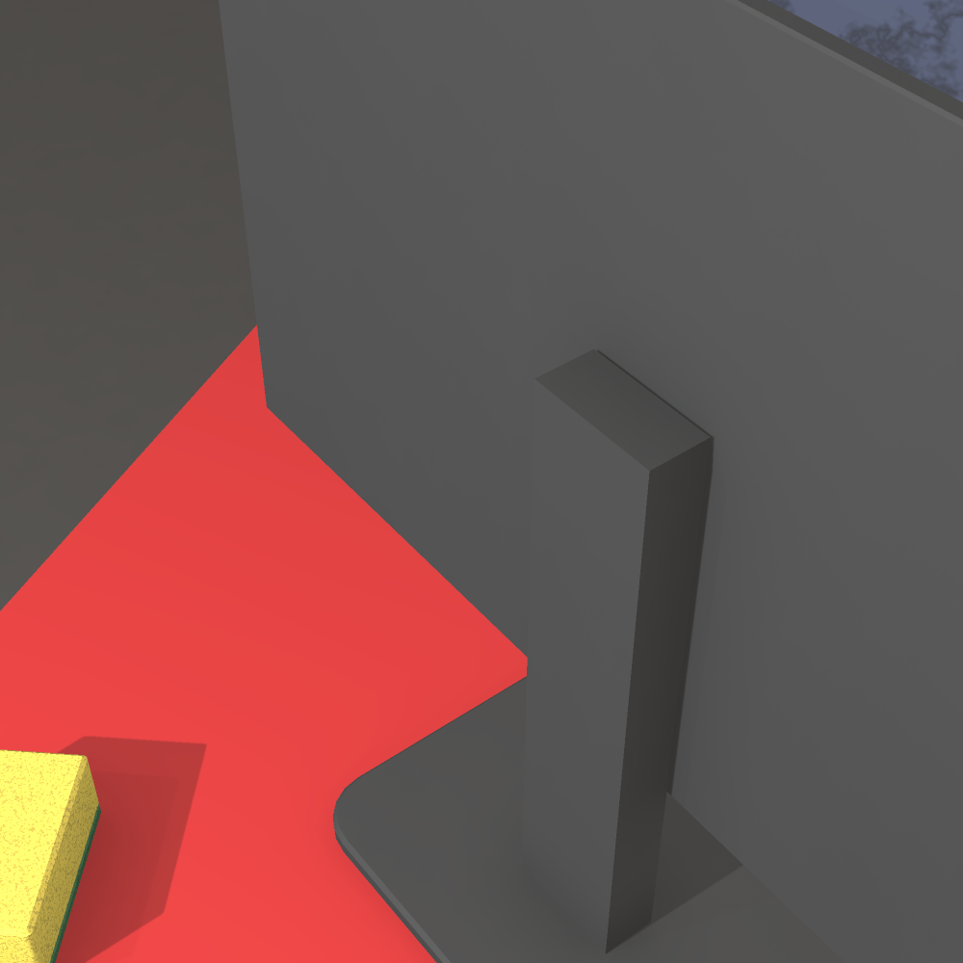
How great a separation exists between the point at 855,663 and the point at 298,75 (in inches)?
12.05

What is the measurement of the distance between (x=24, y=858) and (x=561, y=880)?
0.724 ft

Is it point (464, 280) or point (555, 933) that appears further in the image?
point (555, 933)

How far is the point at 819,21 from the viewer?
78.9 centimetres

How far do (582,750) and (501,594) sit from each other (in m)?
0.087

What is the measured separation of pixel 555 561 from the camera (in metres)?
0.572

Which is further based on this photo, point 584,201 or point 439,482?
point 439,482

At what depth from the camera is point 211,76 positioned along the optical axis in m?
2.765

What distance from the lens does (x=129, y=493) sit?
899 mm

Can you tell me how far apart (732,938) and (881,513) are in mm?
290

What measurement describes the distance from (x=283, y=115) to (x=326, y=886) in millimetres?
326

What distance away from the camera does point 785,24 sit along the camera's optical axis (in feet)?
1.355

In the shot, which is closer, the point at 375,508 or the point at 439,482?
the point at 439,482

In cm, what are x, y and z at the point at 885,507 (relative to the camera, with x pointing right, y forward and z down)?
(11.2, 45.9, 0.7)

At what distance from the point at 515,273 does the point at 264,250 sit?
195 mm

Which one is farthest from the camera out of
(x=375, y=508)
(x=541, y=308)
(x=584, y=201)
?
(x=375, y=508)

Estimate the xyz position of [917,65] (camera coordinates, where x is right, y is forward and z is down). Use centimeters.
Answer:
(20.5, 78.3, -19.6)

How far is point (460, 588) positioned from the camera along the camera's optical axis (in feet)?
2.327

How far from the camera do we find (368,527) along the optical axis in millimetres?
880

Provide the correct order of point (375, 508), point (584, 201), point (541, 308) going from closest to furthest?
1. point (584, 201)
2. point (541, 308)
3. point (375, 508)

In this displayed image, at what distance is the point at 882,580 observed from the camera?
1.554 ft

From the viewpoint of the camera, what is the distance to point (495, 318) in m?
0.588

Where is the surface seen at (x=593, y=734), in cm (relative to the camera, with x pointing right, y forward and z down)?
(4.1, 60.5, 9.2)
